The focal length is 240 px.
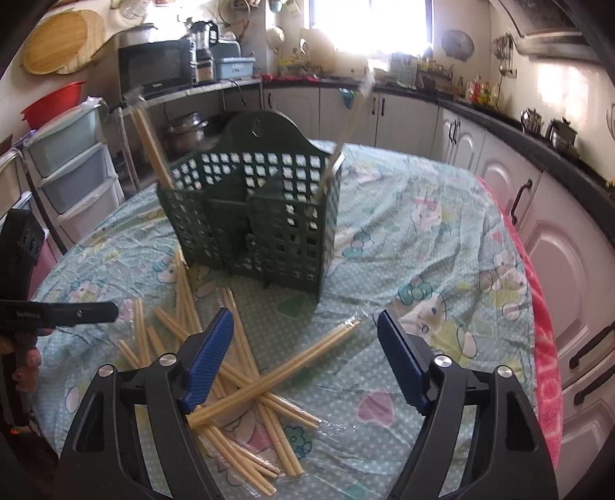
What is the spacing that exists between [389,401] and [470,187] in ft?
1.604

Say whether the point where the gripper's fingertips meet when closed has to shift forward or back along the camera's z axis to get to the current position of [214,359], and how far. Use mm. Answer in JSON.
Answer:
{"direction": "back", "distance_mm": 42}

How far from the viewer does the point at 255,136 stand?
0.695ft

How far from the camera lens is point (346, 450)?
124mm

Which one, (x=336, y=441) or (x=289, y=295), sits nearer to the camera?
(x=336, y=441)

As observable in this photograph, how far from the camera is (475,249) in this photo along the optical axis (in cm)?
27.1

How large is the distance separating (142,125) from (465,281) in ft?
1.256

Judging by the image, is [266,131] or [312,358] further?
[266,131]

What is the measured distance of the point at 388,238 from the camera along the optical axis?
29.8cm

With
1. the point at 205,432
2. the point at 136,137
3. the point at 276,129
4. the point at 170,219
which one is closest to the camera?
the point at 205,432

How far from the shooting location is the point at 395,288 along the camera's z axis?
23.6 cm

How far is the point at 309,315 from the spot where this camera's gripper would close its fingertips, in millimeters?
91

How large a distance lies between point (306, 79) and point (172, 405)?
1.759 metres

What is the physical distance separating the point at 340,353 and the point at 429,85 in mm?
2070

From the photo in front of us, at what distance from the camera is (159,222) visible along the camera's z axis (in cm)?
33.8

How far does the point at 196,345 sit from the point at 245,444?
0.113 meters

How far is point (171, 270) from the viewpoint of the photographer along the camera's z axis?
26.0 cm

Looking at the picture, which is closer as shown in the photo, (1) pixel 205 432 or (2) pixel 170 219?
(1) pixel 205 432

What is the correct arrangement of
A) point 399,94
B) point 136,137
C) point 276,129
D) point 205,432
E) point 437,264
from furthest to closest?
1. point 399,94
2. point 136,137
3. point 437,264
4. point 276,129
5. point 205,432

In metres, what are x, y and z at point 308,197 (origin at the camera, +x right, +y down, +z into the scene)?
(0.002, -0.056, 0.238)

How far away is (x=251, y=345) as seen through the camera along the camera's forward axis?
0.194m

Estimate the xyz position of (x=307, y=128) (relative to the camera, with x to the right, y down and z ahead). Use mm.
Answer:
(11, -905, 1550)

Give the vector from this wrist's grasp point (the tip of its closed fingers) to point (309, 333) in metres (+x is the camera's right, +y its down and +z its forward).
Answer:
(0.002, 0.036, 0.074)

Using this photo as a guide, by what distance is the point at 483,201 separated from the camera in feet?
1.229

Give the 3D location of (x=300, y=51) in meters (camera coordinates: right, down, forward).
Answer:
(-0.038, -1.512, 1.296)

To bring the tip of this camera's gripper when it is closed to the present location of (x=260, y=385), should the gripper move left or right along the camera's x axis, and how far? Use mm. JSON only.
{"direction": "left", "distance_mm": 35}

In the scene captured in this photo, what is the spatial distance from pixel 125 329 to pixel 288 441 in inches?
7.95
